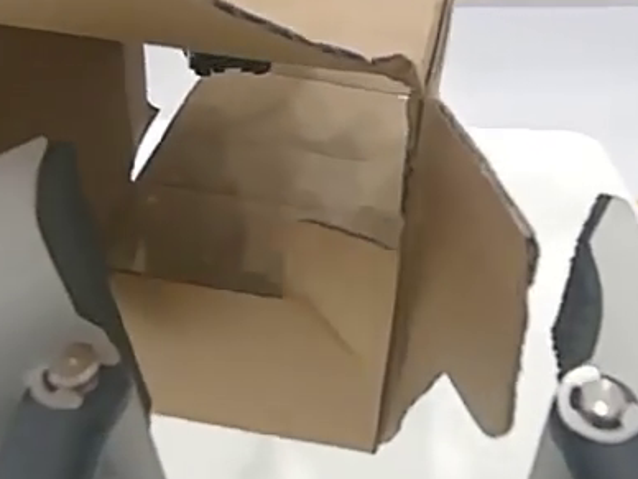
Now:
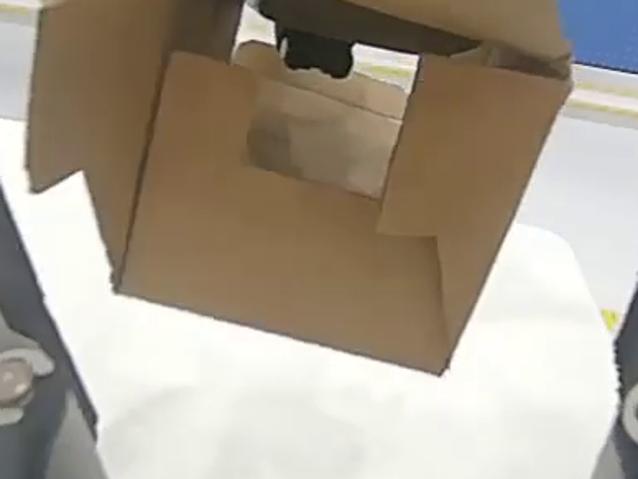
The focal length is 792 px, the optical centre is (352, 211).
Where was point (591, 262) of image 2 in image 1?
[635, 153]
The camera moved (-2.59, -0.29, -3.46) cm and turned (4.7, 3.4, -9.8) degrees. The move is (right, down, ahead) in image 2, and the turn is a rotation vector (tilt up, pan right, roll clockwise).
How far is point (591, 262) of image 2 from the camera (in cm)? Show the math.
In image 1: (635, 153)
Lens distortion: small
Without the rotation = (635, 153) rotated by (-4.7, -3.4, 9.8) degrees = (583, 262)
Disparity in x = 583 − 591 = -8 px, too small to triangulate
Depth by eye ≈ 199.8 cm
